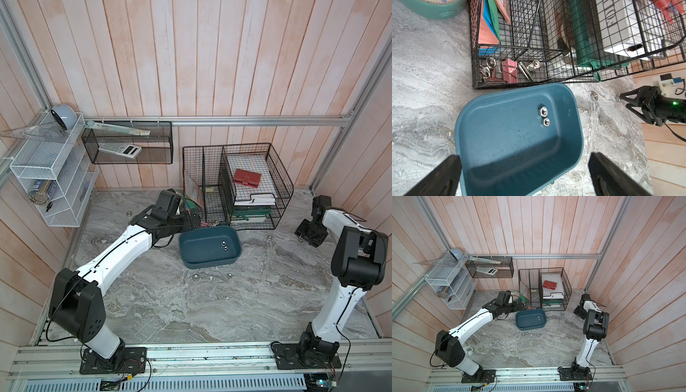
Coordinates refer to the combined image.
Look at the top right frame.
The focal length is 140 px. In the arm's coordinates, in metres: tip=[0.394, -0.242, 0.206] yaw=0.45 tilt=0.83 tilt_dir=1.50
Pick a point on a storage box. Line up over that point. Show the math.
Storage box: at (502, 135)
Going straight down, the gripper lands at: (477, 131)
Error right in the image ≈ 0.048 m
Error up in the image ≈ -0.010 m
Image right, in the arm's axes = (cos(yaw), sin(yaw)) = (cos(0.45), sin(0.45)) = (0.900, 0.435)
Image up, in the arm's axes = (-sin(yaw), cos(yaw)) = (-0.435, 0.900)
Move = error right · image right + error up · image up = 0.048 · (0.900, 0.435) + (-0.010) · (-0.435, 0.900) = (0.048, 0.012) m
New position = tip + move = (0.394, -0.242) + (0.048, 0.012) = (0.442, -0.230) m
Length of the move = √(0.048² + 0.012²) = 0.049 m
Lined up before moving (within 0.02 m)? 0.049 ≥ 0.02, so no
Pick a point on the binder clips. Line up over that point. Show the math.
Binder clips: at (509, 71)
Going straight down, the gripper lands at: (477, 131)
Error right in the image ≈ 0.050 m
Error up in the image ≈ 0.107 m
Image right, in the arm's axes = (cos(yaw), sin(yaw)) = (cos(0.45), sin(0.45)) = (0.900, 0.435)
Image up, in the arm's axes = (-sin(yaw), cos(yaw)) = (-0.435, 0.900)
Move = error right · image right + error up · image up = 0.050 · (0.900, 0.435) + 0.107 · (-0.435, 0.900) = (-0.002, 0.118) m
New position = tip + move = (0.394, -0.242) + (-0.002, 0.118) = (0.392, -0.124) m
Length of the move = √((-0.002)² + 0.118²) = 0.118 m
Lined up before moving (within 0.02 m)? 0.118 ≥ 0.02, so no
